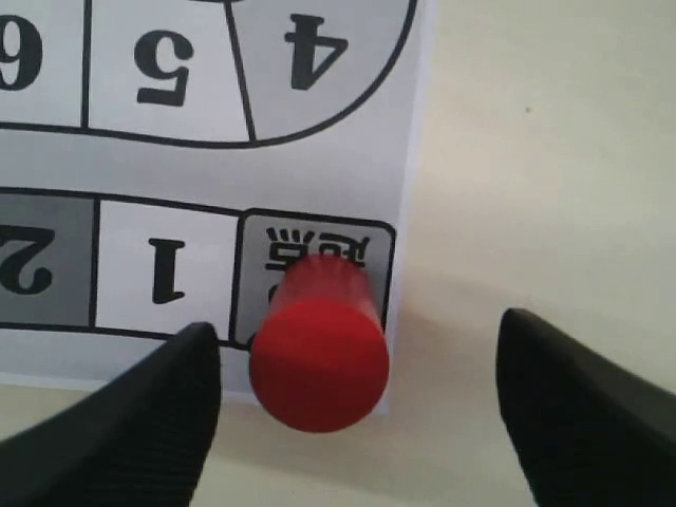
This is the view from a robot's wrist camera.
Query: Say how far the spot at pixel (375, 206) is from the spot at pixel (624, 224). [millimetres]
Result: 83
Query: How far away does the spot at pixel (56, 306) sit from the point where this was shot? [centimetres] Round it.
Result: 18
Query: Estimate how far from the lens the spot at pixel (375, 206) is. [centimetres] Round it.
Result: 17
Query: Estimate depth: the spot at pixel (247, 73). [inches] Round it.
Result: 7
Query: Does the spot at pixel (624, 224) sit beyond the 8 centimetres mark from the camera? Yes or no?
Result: yes
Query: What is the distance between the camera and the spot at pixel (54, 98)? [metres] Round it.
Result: 0.17
